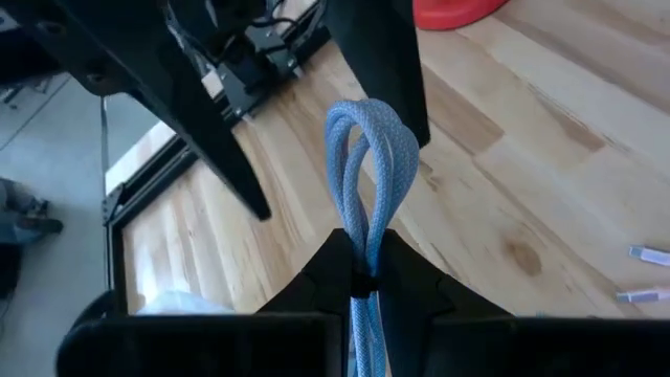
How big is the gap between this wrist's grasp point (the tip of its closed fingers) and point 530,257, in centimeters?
22.4

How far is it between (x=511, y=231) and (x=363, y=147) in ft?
0.839

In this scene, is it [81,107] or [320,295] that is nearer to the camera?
[320,295]

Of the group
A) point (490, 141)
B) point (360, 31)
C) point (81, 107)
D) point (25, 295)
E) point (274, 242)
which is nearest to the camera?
point (360, 31)

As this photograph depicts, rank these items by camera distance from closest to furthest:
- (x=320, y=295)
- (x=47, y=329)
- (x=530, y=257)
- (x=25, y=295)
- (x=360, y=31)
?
(x=320, y=295), (x=360, y=31), (x=530, y=257), (x=47, y=329), (x=25, y=295)

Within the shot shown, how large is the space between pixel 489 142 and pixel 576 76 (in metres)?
0.096

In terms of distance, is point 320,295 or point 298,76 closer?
point 320,295

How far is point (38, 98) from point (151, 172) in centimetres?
514.3

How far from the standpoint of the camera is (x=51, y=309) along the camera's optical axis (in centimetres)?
234.4

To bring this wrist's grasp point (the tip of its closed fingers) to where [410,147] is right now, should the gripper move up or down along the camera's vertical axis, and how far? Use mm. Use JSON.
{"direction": "up", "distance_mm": 30}

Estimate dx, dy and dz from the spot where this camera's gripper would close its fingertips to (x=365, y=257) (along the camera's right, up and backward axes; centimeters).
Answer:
(-0.2, 0.2, 1.8)

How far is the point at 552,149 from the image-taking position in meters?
0.298

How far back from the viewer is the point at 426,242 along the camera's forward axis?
322mm

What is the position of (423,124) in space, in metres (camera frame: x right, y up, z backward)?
(0.027, 0.021, -0.106)

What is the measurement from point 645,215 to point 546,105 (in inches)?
4.84

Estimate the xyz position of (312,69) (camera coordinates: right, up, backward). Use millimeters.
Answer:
(-37, 182, -506)

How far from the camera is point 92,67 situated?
104 millimetres

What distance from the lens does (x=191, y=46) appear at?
426 millimetres

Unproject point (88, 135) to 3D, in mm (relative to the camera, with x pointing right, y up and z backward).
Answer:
(-2358, 532, -3181)

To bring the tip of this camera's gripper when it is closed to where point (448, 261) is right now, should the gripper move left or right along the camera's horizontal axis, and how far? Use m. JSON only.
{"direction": "right", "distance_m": 0.090}

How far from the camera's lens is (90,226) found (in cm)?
250.6

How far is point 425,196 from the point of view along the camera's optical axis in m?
0.341

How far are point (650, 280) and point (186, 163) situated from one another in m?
0.586

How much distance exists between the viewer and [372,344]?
95 mm

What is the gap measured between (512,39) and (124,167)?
2.271ft

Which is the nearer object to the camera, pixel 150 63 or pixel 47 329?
pixel 150 63

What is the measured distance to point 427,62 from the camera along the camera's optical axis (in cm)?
40.5
